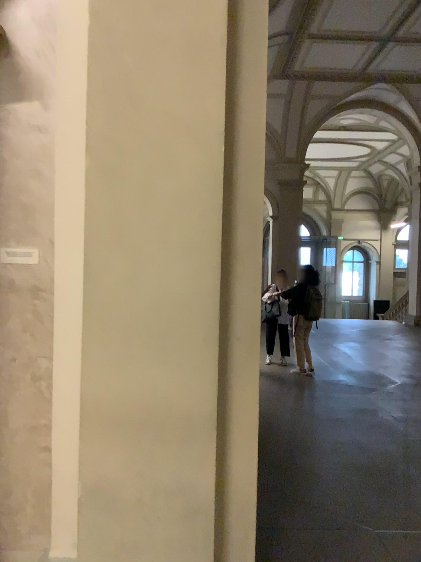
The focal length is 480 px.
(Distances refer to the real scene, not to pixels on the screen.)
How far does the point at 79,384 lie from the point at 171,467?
51 cm

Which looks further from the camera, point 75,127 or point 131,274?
point 75,127

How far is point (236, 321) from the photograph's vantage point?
208cm

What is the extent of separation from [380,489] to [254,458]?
71.3 inches

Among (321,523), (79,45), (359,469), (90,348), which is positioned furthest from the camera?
(359,469)

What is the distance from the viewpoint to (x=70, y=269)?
6.88 ft

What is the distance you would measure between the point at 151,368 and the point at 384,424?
3.77 metres

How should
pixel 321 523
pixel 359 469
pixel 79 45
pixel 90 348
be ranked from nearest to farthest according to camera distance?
pixel 90 348 → pixel 79 45 → pixel 321 523 → pixel 359 469

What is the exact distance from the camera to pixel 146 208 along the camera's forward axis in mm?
1874

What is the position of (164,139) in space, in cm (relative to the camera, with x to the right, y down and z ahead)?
(-18, -55, 187)

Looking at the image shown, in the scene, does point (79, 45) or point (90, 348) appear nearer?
point (90, 348)

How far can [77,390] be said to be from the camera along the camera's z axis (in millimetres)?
2072

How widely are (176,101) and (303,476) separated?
2.89 metres

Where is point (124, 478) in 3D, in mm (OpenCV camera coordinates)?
(-343, 786, 1900)

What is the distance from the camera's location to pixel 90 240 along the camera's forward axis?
72.8 inches

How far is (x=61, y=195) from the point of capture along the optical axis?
213cm

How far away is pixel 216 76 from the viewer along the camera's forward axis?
1.86 metres

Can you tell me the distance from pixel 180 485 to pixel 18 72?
6.45 feet

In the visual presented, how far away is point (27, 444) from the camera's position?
2264mm

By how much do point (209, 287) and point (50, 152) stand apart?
3.37 ft

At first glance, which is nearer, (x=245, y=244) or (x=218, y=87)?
(x=218, y=87)

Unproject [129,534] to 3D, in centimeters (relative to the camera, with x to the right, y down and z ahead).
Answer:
(-33, 101, 190)

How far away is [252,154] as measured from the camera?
205 cm
